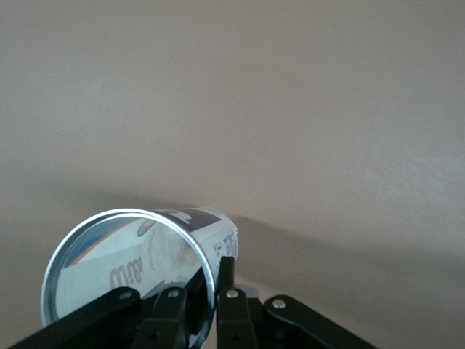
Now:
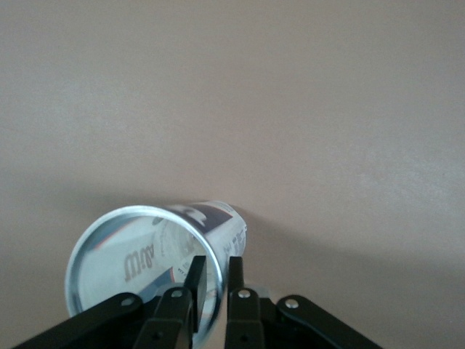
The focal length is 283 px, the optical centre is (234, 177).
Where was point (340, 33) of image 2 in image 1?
[347, 35]
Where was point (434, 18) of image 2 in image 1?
[436, 21]
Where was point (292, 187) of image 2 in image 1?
[301, 181]
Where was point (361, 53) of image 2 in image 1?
[367, 54]
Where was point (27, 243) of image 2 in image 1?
[55, 231]
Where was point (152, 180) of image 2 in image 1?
[170, 174]
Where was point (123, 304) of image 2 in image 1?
on the gripper
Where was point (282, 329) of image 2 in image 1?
on the gripper
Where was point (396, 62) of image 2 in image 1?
[400, 62]
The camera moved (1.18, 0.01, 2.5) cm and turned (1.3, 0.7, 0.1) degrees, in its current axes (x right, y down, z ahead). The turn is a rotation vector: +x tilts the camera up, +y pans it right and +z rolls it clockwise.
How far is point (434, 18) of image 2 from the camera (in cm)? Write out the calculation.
Match in image 1: (436, 21)
Lens distortion: small
Corrected for the turn = (436, 21) rotated by (-1.3, -0.7, -0.1) degrees = (428, 30)
Parallax in y = 30 - 18 = 12 px
Pixels from centre = 30 - 177 = -147 px
Depth = (focal length · move down - pixels from centre · move ahead) / parallax = (283 · 0.01 - (-147) · 2.5) / 12 = (2.83 - (-367.5)) / 12 = 370.33 / 12 = 30.9 cm
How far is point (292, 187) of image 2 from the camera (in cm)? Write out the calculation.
Match in image 1: (301, 181)
Lens distortion: small
Corrected for the turn = (301, 181) rotated by (-1.3, -0.7, -0.1) degrees = (297, 187)
Parallax in x = 297 - 292 = 5 px, too small to triangulate
Depth by eye ≈ 32.8 cm
